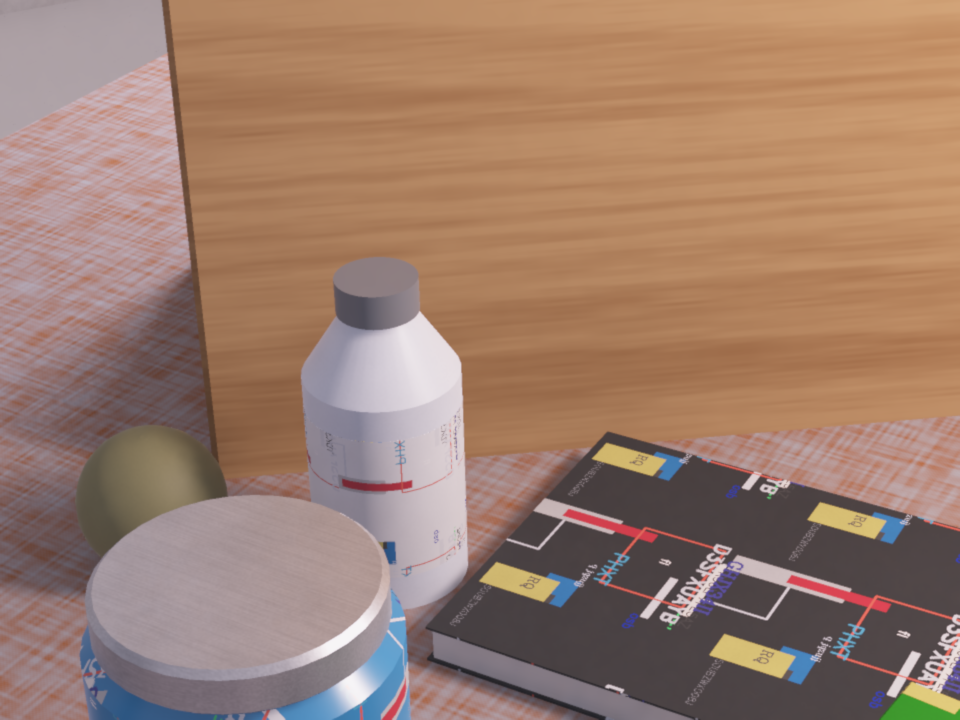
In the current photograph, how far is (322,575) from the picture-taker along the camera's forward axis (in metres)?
0.544

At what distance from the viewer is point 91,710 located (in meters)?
0.541

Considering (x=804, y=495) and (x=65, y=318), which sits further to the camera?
(x=65, y=318)

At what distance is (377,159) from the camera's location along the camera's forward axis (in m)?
0.754

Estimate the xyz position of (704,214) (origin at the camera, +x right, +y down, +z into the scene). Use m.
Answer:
(0.088, -0.057, 0.783)

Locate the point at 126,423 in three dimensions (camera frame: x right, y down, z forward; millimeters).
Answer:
(-151, 27, 856)

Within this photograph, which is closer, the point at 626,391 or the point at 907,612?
the point at 907,612

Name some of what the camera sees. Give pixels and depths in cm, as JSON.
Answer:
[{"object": "bottle", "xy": [390, 427], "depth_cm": 69.9}, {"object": "ball", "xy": [142, 481], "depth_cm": 72.8}]

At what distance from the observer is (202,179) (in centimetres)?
75.0

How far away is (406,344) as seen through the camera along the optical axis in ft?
2.294

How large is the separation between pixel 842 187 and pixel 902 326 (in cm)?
7.2

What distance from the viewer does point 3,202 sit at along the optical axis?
1048 millimetres

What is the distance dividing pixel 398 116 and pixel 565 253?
3.50 inches

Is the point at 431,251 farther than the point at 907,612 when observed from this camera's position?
Yes

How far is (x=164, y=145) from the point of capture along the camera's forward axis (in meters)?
1.105

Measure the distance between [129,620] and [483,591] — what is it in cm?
21.7

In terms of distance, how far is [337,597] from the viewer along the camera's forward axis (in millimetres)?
535

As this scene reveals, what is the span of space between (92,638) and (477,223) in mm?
290
